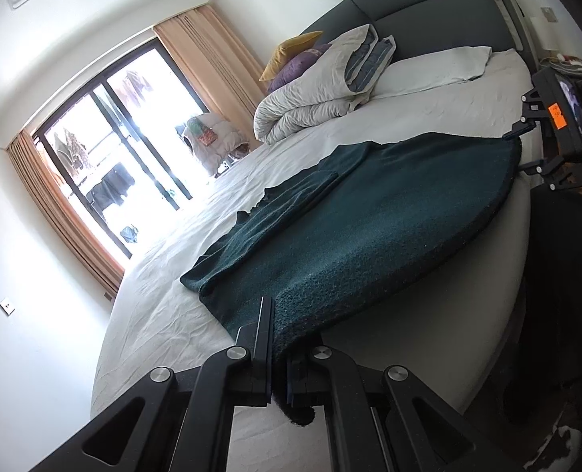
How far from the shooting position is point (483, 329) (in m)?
0.145

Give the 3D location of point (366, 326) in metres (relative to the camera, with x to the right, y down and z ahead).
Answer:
(0.075, 0.088, 0.224)

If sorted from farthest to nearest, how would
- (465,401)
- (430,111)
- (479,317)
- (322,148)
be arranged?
(322,148) > (430,111) > (479,317) > (465,401)

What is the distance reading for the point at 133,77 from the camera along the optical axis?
7.337 ft

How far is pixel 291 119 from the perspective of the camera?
4.270ft

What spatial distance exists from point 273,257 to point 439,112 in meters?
0.622

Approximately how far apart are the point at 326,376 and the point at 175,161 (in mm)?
3347

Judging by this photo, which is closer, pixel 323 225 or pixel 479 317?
pixel 479 317

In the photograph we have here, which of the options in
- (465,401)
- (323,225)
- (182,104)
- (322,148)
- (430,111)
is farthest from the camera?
(182,104)

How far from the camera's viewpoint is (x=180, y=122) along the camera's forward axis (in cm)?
277.9

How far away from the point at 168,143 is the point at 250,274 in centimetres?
309.6

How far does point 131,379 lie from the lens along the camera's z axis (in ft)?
1.141

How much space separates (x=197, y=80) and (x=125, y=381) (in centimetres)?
311.6

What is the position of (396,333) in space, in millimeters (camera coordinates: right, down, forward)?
(97, 88, 199)

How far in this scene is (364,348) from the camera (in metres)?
0.206

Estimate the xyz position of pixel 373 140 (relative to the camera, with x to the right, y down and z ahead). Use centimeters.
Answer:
(23.0, -26.7, 62.5)

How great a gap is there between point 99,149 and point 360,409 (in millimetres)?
3523

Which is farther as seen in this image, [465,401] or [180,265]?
[180,265]

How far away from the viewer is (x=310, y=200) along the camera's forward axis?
52.8cm

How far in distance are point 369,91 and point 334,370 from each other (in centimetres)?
128.7

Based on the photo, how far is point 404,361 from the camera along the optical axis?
17.0 cm

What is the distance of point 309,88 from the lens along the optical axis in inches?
41.15

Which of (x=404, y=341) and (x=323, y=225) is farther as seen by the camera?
(x=323, y=225)
